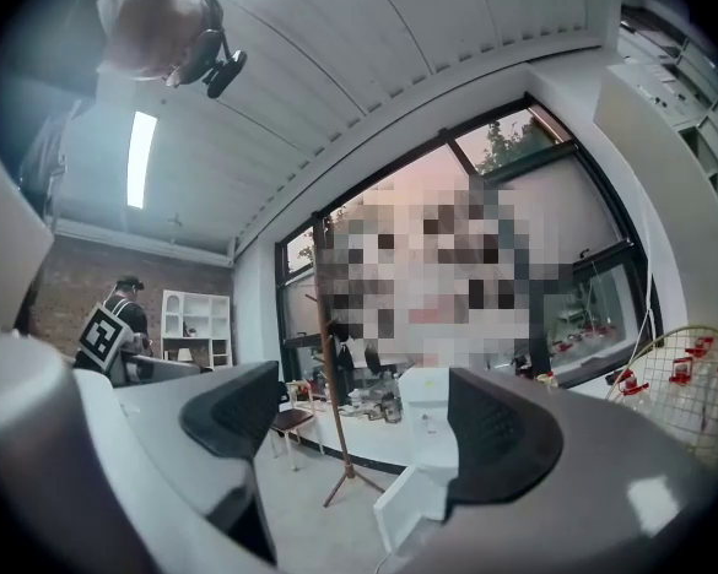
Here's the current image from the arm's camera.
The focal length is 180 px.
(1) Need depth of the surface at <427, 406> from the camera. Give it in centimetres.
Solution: approximately 67.8 centimetres
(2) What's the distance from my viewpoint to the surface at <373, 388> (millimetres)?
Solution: approximately 1583 millimetres
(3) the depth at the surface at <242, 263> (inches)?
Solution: approximately 113.6 inches
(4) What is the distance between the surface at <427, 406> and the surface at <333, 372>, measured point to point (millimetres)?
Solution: approximately 1260 millimetres
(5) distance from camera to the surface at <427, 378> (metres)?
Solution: approximately 0.680 metres
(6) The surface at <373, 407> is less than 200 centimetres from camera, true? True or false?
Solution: true
